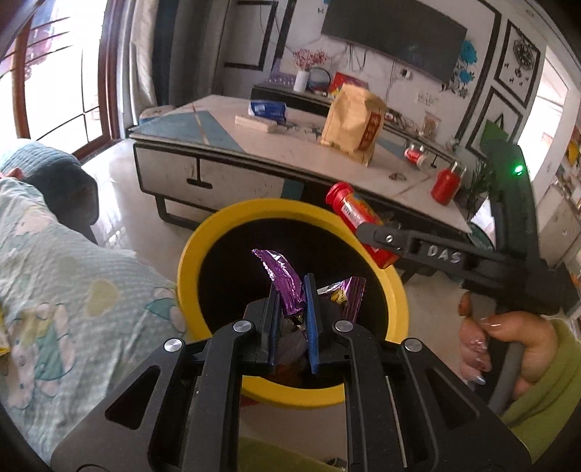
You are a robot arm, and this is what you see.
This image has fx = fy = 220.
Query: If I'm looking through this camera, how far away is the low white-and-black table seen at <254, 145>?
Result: Around 0.65 metres.
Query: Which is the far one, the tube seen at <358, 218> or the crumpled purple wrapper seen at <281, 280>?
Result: The tube.
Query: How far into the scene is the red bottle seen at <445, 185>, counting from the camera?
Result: Around 0.66 metres.
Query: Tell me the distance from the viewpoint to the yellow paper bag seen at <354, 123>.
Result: Around 0.64 metres.
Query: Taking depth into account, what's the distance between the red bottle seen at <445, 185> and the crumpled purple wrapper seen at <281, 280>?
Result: Around 0.80 metres.
